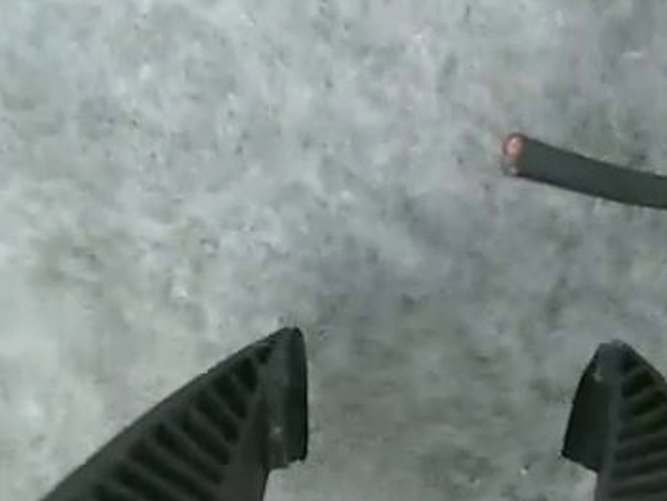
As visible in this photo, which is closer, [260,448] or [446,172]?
[260,448]

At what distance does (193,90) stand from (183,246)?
25mm

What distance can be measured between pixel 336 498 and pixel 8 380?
0.054m

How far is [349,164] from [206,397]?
0.155 ft

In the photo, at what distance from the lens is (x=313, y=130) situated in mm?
138

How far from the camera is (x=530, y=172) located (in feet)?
0.467

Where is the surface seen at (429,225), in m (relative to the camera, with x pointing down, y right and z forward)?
(-0.004, 0.016, 0.141)

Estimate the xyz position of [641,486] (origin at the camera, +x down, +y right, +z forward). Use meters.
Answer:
(0.027, 0.035, 0.097)

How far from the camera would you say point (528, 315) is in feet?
0.471

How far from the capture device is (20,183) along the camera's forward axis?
13.4 cm

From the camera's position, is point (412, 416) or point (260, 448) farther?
point (412, 416)

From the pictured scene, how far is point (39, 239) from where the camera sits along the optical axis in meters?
0.135

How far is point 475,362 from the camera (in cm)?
14.3

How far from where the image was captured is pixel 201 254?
138 mm

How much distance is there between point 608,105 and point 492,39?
0.076 feet

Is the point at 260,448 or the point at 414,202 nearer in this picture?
the point at 260,448

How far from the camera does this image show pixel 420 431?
14.3cm

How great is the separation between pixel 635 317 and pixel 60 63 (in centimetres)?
10.3

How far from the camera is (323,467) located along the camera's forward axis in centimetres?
14.1

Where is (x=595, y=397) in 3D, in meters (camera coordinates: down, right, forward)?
(0.020, 0.035, 0.115)
